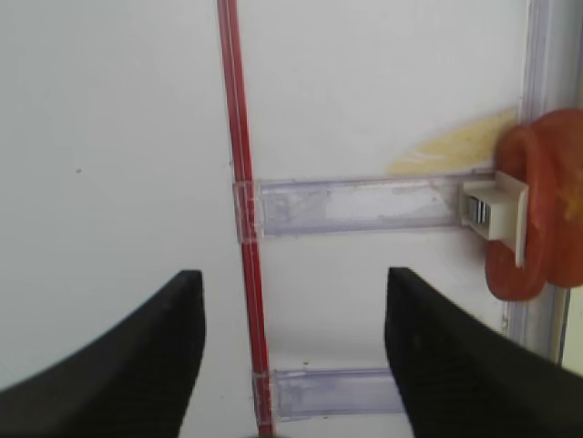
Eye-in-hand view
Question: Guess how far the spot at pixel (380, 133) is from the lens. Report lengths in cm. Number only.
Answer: 25.8

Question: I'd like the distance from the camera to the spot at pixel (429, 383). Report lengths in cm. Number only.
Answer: 8.6

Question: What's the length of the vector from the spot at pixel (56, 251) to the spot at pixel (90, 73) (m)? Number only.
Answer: 0.115

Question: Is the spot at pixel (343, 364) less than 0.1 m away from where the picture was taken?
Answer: No

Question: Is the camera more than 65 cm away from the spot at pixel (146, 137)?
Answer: No

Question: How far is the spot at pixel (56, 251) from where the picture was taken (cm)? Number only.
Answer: 28.7

